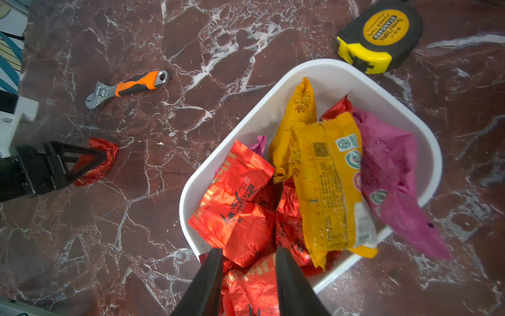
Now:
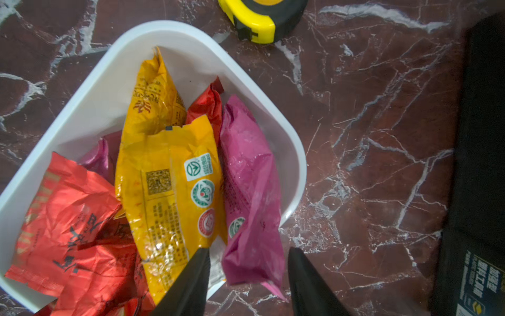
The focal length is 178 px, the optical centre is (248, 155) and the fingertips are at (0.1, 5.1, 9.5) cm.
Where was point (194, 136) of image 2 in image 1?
[339, 125]
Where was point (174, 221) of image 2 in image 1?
[335, 175]
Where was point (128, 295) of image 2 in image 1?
[268, 253]
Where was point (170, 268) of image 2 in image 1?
[330, 211]
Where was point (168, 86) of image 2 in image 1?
[313, 99]
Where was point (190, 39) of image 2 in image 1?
[333, 68]
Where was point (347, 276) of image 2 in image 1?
out of view
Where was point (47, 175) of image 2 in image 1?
[229, 154]
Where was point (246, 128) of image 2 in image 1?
[380, 122]
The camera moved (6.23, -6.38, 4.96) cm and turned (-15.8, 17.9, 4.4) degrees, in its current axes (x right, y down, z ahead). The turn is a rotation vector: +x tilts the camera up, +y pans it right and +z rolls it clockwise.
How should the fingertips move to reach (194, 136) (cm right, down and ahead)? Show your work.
Match in image 1: (339, 125)
Lens distortion: small
Without the rotation = (339, 125) rotated by (15.8, -17.9, -4.4) degrees = (277, 71)
Shift in x = 277 − 194 = 83 px
Pixels from centre = 277 − 248 = 29 px
Depth = (focal length × move right − pixels from centre × move ahead) / shift = (178 × 6.23 − 29 × 4.96) / 83 = (1108.94 − 143.84) / 83 = 965.1 / 83 = 11.6 cm
Right of the camera = (x − centre x) × depth / focal length = (194 − 248) × 11.6 / 178 = -3.5 cm
Down from the camera = (y − centre y) × depth / focal length = (136 − 155) × 11.6 / 178 = -1.2 cm
From the fingertips = (right, down, depth) − fingertips = (-3.5, -1.2, 11.6) − (0.1, 5.1, 9.5) = (-3.6, -6.3, 2.1) cm
Would the fingertips close on that exact spot? no
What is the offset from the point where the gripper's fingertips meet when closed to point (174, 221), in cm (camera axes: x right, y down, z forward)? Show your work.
Match in image 1: (335, 175)
Lens distortion: small
Without the rotation = (335, 175) rotated by (15.8, -17.9, -4.4) degrees = (273, 121)
Shift in y = 121 − 221 = -100 px
Pixels from centre = 121 − 155 = -34 px
Depth = (focal length × move down − pixels from centre × move ahead) / shift = (178 × (-6.38) − (-34) × 4.96) / (-100) = (-1135.64 − (-168.64)) / (-100) = -967 / (-100) = 9.7 cm
Right of the camera ≈ -4.0 cm
Down from the camera ≈ 3.4 cm
From the fingertips = (right, down, depth) − fingertips = (-4.0, 3.4, 9.7) − (0.1, 5.1, 9.5) = (-4.1, -1.7, 0.2) cm
Would the fingertips close on that exact spot? maybe
